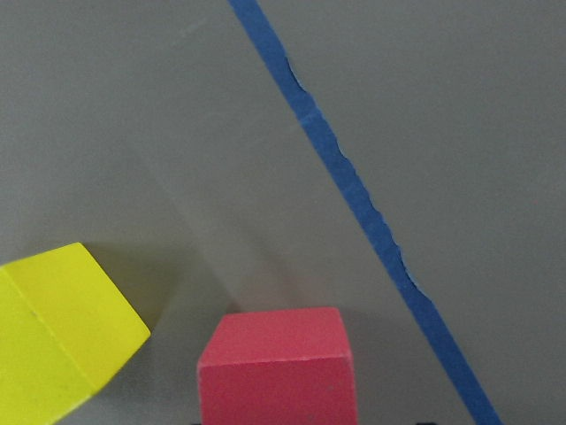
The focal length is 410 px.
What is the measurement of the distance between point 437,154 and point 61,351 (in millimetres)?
156

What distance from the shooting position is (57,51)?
171 mm

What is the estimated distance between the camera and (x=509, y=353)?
0.579ft

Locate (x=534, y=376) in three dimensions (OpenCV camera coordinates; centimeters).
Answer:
(10.9, 7.0, 17.7)

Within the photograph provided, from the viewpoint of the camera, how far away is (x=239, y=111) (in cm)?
17.1

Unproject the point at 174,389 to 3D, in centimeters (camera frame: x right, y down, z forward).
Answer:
(-4.8, 7.8, 18.2)

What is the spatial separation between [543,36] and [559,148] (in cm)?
4.6

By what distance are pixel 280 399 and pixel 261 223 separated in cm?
7.3

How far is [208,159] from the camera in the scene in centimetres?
17.3

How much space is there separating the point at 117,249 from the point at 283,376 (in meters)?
0.10

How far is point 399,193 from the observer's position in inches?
6.79

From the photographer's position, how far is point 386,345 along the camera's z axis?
178 millimetres

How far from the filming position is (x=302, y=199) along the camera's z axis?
0.17m

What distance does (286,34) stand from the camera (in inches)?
6.63

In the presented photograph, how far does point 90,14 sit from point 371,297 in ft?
0.55

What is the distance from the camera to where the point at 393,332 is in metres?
0.18

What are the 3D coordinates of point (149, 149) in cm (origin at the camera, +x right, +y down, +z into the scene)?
(-5.6, -2.7, 17.3)

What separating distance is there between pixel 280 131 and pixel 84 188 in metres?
0.09
